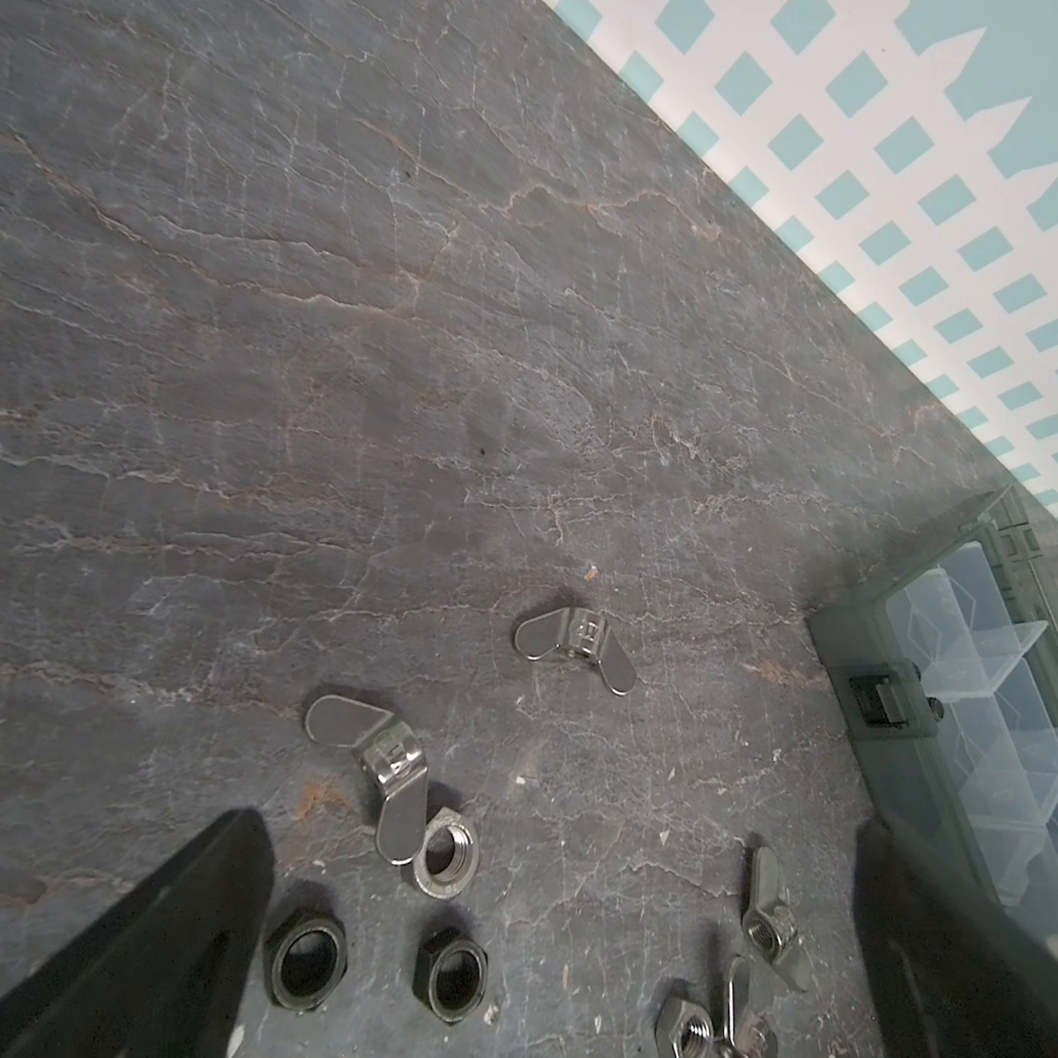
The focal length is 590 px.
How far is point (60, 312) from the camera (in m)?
0.188
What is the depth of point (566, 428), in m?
0.295
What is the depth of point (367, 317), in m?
0.249
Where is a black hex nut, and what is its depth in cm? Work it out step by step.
Pixel: (451, 964)
Edge pixels: (420, 946), (481, 1003)
Size in the image = √((481 - 420)² + (1003 - 946)²) = 83 px
Physical size ≈ 2.6 cm
Distance = focal length × physical size / size in the image = 590 × 2.6 / 83 = 18.5 cm
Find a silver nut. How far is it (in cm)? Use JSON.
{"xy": [451, 839], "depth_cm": 20.8}
